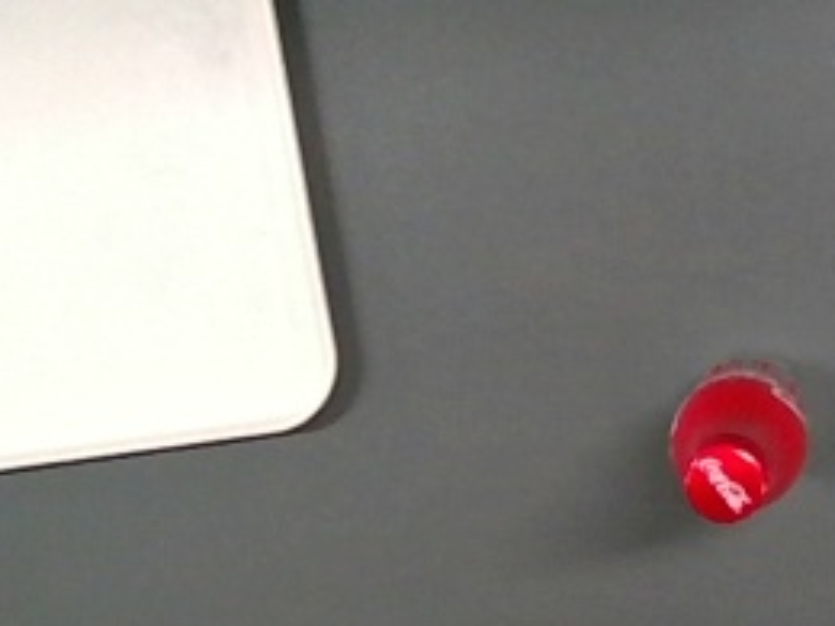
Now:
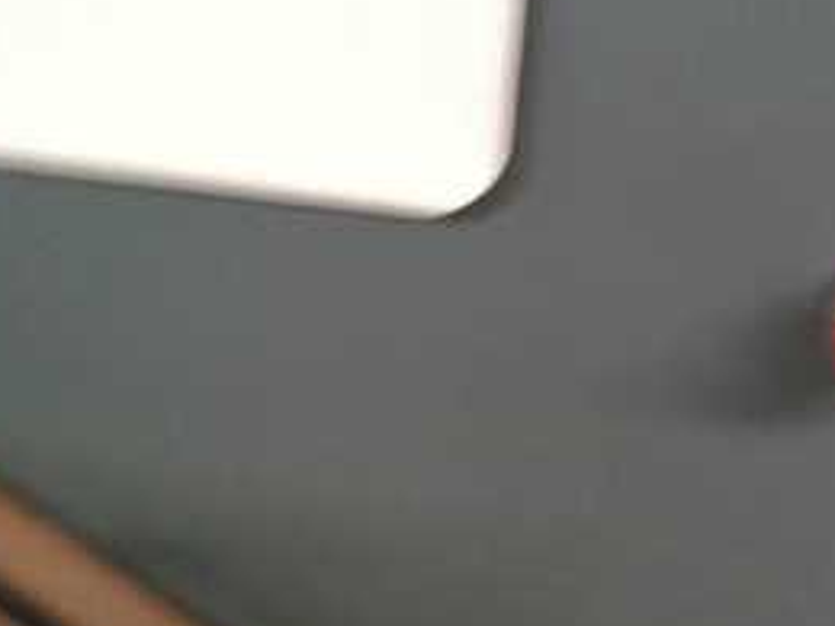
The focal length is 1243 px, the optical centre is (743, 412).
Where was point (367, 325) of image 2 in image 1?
[252, 556]
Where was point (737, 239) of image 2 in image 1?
[581, 376]
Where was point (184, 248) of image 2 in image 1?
[61, 528]
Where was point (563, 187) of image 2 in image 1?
[401, 372]
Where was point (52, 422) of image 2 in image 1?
out of view
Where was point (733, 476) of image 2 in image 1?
[646, 609]
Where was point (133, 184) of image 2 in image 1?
out of view
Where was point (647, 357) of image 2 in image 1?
[528, 515]
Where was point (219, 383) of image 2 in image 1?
out of view
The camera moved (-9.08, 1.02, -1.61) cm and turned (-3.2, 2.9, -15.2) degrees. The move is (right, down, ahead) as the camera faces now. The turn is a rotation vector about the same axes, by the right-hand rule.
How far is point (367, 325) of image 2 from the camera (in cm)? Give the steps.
In image 1: (252, 556)
Lens distortion: small
With the camera's turn undone = (252, 556) rotated by (3.2, -2.9, 15.2) degrees = (167, 345)
Shift in x = 167 - 367 = -200 px
Pixels from centre = 167 - 743 = -576 px
Depth = (focal length * move right - pixels from centre * move ahead) / shift = (1243 * (-9.08) - (-576) * (-1.61)) / (-200) = (-11286.44 - 927.36) / (-200) = -12213.8 / (-200) = 61.1 cm
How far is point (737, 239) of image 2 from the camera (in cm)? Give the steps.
In image 1: (581, 376)
Lens distortion: small
With the camera's turn undone = (581, 376) rotated by (3.2, -2.9, 15.2) degrees = (541, 256)
Shift in x = 541 - 737 = -196 px
Pixels from centre = 541 - 743 = -202 px
Depth = (focal length * move right - pixels from centre * move ahead) / shift = (1243 * (-9.08) - (-202) * (-1.61)) / (-196) = (-11286.44 - 325.22) / (-196) = -11611.66 / (-196) = 59.2 cm
